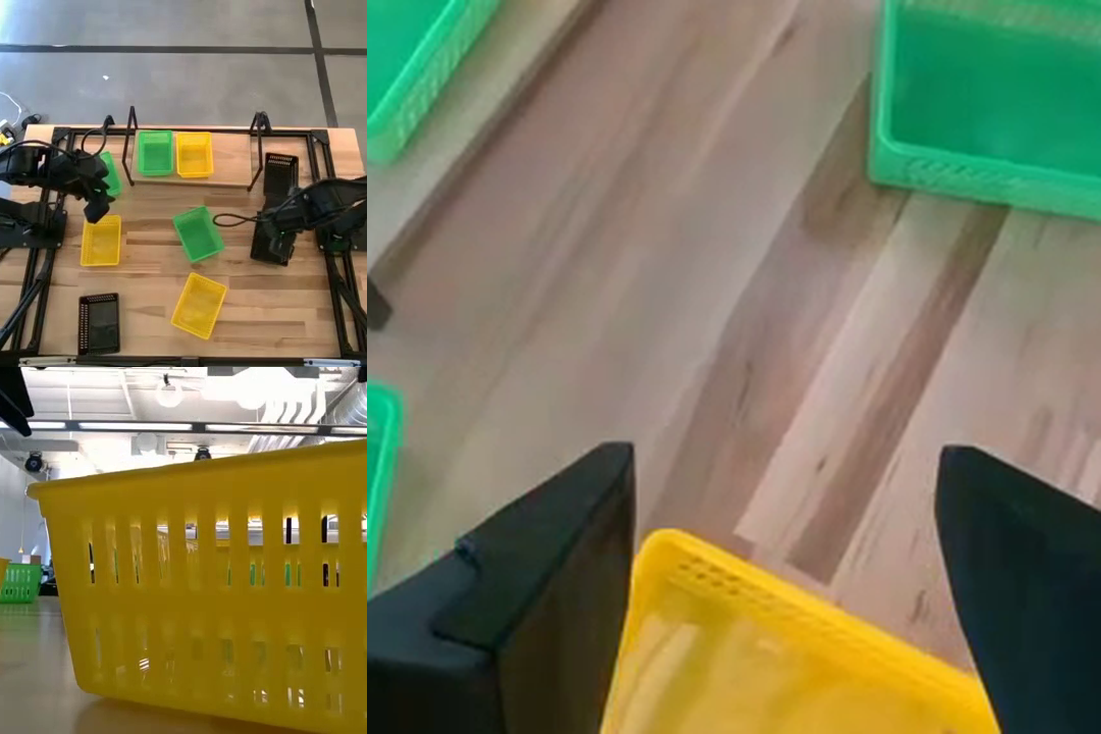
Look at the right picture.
Tell me if the surface at (594,712) is nearer to the camera than 10 centimeters.
yes
how far is the surface at (594,712) from the surface at (476,370) in real life
about 25.8 centimeters
What depth would a depth sensor at the camera report for the surface at (476,370)?
about 32.6 centimeters
Is the distance from the camera to the surface at (1061,196) greater than the distance to the surface at (421,65)?
yes
distance from the surface at (421,65) to the surface at (419,32)?
about 7.0 centimeters
Is the gap between the camera and the surface at (419,32) smaller than 60 centimeters?
yes
What's the z-distance of the surface at (804,473) from the camera?
about 34.2 centimeters
Compute the norm of the vector from the surface at (1081,229) to the surface at (804,473).
about 17.5 centimeters
